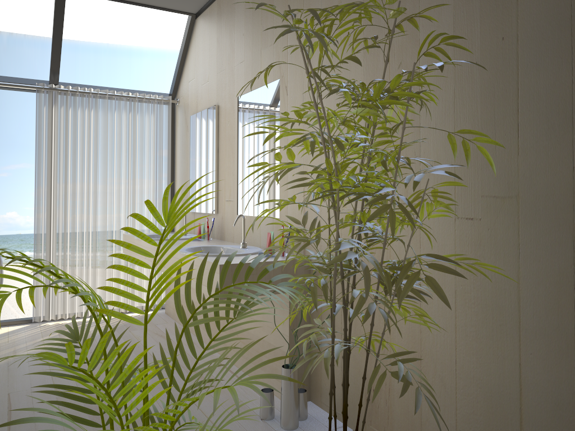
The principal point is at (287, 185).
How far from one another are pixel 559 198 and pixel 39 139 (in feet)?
13.6

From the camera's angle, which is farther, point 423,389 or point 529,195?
point 423,389

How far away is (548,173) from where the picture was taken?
1.53 meters

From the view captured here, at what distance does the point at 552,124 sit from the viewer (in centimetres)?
152

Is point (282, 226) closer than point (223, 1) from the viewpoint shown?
Yes

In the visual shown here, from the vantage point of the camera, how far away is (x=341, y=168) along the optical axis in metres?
1.46

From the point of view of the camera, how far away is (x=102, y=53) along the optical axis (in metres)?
14.2

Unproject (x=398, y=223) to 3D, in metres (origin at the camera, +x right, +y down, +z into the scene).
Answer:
(0.37, 0.12, 1.66)

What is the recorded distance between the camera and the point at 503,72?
1674 millimetres

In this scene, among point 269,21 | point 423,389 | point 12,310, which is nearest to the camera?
point 423,389

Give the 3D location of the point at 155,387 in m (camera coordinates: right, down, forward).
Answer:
(-0.77, 1.18, 2.90)

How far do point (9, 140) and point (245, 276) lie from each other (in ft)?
46.3

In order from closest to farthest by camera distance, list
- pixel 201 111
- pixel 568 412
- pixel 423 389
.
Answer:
pixel 568 412 < pixel 423 389 < pixel 201 111

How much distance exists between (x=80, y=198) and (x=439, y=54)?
3609 mm

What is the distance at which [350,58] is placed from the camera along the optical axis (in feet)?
4.08

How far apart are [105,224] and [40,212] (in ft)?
1.80

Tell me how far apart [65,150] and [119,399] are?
8.25 ft

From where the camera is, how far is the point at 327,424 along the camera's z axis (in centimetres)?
243

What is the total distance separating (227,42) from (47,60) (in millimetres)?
11891

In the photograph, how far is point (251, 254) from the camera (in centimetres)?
289

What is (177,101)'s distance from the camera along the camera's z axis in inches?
193

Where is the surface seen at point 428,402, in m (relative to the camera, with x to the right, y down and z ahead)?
(0.36, 0.56, 1.28)
